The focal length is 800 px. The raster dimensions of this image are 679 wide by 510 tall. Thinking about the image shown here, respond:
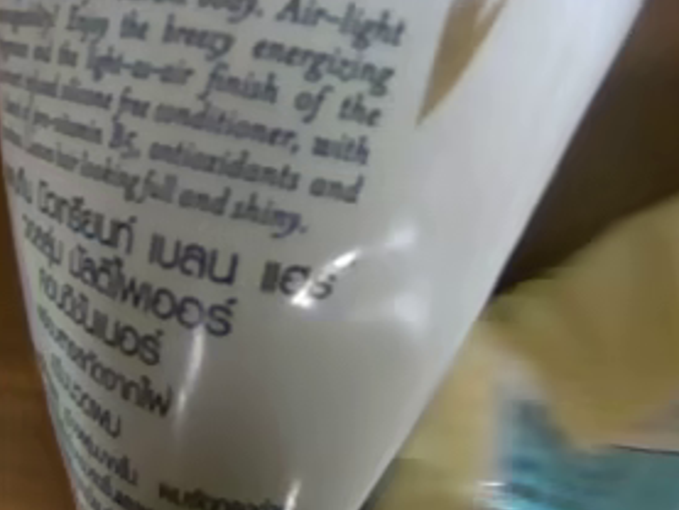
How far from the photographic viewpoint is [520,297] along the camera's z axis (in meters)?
0.22

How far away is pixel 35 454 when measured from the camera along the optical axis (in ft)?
0.64

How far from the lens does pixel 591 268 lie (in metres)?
0.22

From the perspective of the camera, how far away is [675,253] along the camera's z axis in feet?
0.72

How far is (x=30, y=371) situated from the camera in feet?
0.62

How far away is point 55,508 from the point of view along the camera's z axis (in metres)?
0.20

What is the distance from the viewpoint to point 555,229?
226 mm

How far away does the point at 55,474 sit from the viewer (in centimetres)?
19.6
